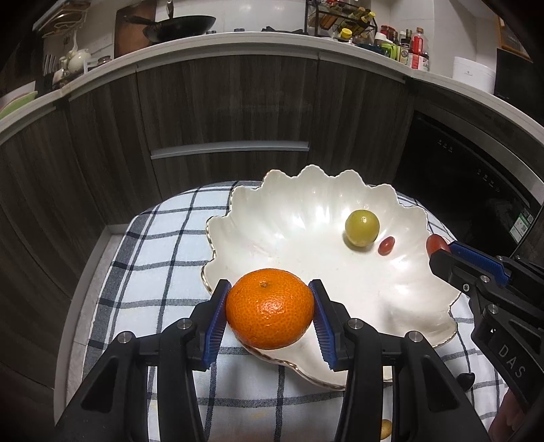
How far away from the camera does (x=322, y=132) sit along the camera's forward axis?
66.8 centimetres

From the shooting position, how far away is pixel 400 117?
61.4cm

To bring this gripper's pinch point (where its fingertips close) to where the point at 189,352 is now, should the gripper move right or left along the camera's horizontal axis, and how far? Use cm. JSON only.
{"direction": "left", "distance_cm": 2.9}

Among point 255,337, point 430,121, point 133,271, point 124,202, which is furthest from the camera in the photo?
point 124,202

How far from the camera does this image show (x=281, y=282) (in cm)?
10.1

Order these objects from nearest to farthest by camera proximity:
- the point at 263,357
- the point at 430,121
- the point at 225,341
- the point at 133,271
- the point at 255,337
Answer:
1. the point at 255,337
2. the point at 263,357
3. the point at 225,341
4. the point at 133,271
5. the point at 430,121

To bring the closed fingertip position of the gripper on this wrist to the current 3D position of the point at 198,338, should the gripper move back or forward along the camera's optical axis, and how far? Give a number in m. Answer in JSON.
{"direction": "back", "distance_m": 0.061}

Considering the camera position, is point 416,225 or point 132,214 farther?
point 132,214

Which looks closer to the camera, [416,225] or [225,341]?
[225,341]

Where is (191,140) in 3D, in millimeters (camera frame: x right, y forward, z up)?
(-271, 641, 317)

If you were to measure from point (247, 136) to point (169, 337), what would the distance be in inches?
27.52

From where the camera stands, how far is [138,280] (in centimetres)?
21.6

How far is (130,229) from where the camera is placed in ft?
0.886

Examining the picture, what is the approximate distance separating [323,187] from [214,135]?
50.8cm

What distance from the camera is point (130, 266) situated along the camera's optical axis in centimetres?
22.7

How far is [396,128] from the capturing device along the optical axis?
651mm

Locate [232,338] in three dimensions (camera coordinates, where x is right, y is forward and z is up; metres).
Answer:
(-0.036, 0.183, -0.104)

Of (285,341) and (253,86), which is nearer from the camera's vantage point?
(285,341)

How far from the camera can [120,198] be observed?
2.456ft

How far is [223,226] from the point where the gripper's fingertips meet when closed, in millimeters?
106

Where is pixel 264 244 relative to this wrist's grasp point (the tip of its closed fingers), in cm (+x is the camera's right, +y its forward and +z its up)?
(-0.6, 12.8, 1.9)

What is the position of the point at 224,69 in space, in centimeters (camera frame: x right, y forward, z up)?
(-13.6, 48.6, 49.3)

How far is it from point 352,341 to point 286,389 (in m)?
0.128

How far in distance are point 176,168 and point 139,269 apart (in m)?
0.583

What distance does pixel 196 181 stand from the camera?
75.5 centimetres

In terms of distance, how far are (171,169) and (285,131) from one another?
1.436 ft

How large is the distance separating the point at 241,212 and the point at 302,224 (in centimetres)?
9.1
